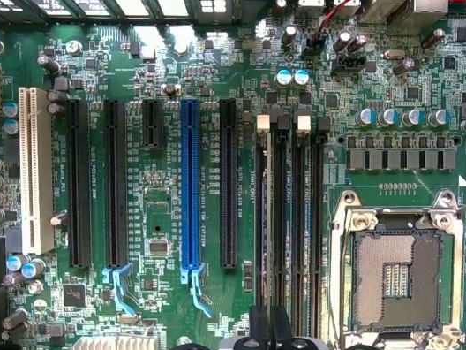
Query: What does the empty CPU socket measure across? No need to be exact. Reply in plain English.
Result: 0.05 m wide.
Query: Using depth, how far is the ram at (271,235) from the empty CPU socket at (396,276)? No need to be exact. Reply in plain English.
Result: Straight line: 0.08 m.
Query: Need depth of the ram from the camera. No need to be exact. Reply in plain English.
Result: Depth: 0.19 m.
